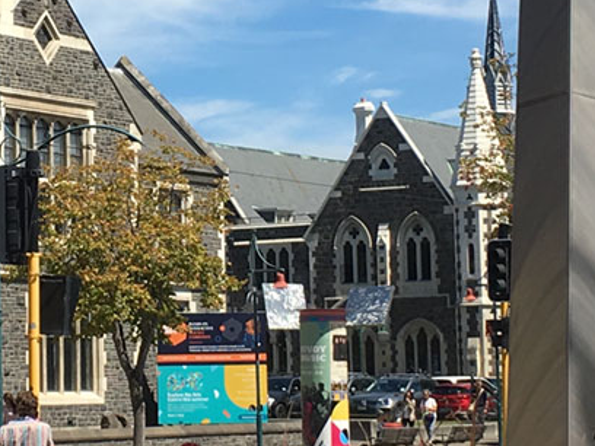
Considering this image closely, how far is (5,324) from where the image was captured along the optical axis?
42879 millimetres

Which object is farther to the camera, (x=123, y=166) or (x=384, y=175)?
(x=384, y=175)

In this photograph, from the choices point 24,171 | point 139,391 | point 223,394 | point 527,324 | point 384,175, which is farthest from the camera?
point 384,175

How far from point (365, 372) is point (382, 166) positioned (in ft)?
31.8

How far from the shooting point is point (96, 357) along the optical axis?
4494cm

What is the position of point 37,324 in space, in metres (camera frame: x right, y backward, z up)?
(-4.21, -27.12, -1.64)

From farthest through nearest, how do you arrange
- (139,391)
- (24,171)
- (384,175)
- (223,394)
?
(384,175) → (223,394) → (139,391) → (24,171)

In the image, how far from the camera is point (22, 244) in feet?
79.3

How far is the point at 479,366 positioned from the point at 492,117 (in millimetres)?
30770

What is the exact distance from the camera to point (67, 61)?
45.7 metres

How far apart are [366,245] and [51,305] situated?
180ft

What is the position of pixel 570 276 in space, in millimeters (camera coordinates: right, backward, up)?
(1036, -6503, -204)

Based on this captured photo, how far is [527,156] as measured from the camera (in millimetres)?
6678

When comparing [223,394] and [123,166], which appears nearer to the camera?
[123,166]

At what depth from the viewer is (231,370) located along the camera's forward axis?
40.6 meters

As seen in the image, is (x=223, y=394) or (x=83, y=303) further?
(x=223, y=394)

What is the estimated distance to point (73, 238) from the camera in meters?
32.1

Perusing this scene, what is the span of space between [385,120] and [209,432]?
39936 mm

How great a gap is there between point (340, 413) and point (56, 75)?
14369 mm

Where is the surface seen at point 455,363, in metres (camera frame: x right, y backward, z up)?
(7.07, -76.16, -6.31)

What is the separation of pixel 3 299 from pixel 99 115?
251 inches

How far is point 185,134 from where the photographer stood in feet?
189

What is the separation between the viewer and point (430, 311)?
7780 centimetres
